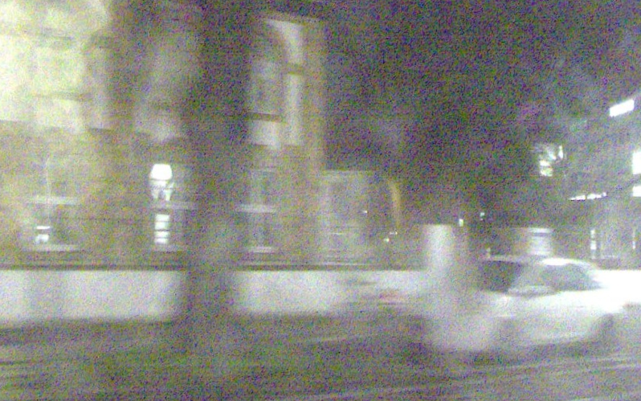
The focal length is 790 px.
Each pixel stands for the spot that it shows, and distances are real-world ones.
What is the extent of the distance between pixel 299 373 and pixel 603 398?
3.36 metres

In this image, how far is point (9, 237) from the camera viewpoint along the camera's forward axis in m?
17.9

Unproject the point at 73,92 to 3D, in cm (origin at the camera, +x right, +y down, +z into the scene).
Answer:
(-594, -250, 1890)

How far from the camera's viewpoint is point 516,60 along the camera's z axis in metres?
15.5

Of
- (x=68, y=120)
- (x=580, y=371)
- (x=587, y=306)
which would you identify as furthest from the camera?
(x=68, y=120)

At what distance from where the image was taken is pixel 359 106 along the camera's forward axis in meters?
38.4

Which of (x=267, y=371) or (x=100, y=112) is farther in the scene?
(x=100, y=112)

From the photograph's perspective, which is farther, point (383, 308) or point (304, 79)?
point (304, 79)

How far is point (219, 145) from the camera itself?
9.42 metres

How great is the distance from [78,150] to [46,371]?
11489mm

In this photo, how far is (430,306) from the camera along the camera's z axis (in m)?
11.5

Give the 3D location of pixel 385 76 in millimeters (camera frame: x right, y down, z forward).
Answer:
(3070, -5701, 38430)

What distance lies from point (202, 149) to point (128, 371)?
2.59 meters

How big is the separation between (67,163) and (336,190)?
48.5 ft

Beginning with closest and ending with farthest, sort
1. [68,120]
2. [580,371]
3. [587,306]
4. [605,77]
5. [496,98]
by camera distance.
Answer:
[580,371] < [587,306] < [68,120] < [496,98] < [605,77]

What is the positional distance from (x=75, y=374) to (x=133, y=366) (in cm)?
64

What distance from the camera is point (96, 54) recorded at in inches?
757

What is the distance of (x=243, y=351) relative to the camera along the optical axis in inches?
377

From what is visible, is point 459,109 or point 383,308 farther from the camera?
point 459,109

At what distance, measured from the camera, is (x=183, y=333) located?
930 cm

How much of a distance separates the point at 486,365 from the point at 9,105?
12590mm

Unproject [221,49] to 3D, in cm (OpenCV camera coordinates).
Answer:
(-119, -172, 944)

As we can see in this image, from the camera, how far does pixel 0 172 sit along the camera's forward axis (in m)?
17.8
